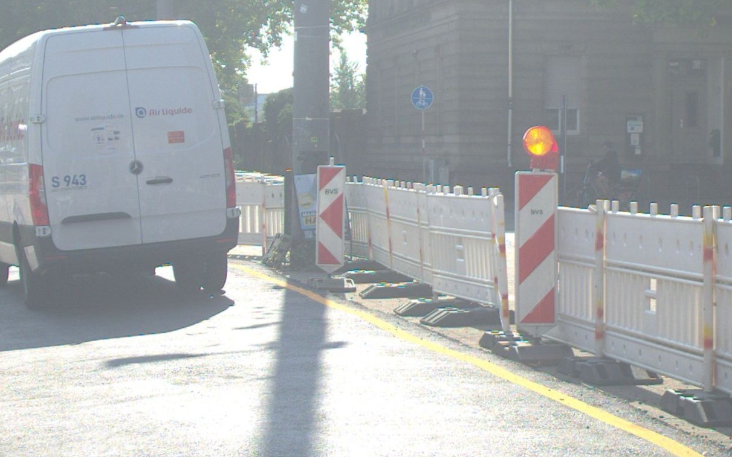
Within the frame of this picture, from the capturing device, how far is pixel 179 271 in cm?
2018

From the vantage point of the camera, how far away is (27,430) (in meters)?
11.4

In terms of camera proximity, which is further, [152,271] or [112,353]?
[152,271]

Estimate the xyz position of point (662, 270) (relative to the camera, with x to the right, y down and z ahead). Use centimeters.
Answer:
(176, 25, 1231)

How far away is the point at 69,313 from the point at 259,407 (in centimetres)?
859

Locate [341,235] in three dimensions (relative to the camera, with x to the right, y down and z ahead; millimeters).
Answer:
(-255, 78, 21548)

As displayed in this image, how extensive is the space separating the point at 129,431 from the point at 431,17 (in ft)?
165

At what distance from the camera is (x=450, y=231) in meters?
19.2

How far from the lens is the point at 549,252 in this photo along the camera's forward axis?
1401 centimetres

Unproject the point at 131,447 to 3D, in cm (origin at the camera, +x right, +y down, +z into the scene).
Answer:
(-114, 106, 1016)

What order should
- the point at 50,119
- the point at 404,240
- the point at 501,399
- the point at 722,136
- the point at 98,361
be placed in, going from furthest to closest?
the point at 722,136 → the point at 404,240 → the point at 50,119 → the point at 98,361 → the point at 501,399

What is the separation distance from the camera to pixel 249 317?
1743 cm

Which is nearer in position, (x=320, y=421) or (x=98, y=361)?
(x=320, y=421)

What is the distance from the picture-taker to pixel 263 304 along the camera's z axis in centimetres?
1885

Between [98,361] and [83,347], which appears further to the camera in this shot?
[83,347]

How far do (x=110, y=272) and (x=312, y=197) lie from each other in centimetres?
588

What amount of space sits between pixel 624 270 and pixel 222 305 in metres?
6.57

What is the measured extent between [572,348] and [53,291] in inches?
268

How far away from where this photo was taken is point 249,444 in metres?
9.89

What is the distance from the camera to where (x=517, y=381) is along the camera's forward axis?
12.1 m

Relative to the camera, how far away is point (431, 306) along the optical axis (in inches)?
714

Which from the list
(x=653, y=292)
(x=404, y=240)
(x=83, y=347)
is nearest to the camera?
(x=653, y=292)

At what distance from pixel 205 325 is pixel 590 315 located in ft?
13.6
